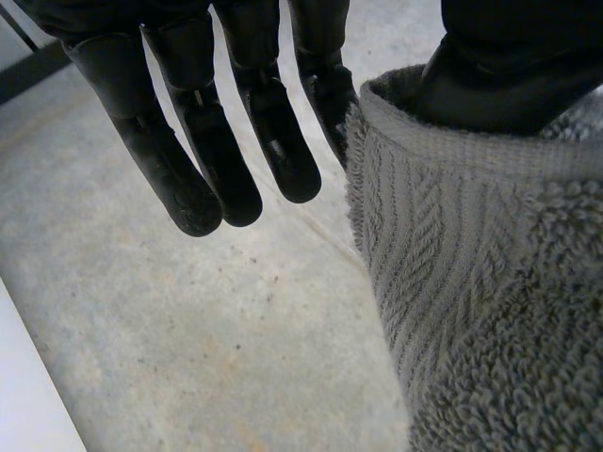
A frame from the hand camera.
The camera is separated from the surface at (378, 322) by 26.1 inches.
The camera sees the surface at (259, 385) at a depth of 25.1 inches.
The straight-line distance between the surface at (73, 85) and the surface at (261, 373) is 39.7 inches.
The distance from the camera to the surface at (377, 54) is 39.0 inches.
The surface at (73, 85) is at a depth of 42.7 inches.
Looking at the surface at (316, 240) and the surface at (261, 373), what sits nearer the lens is the surface at (261, 373).
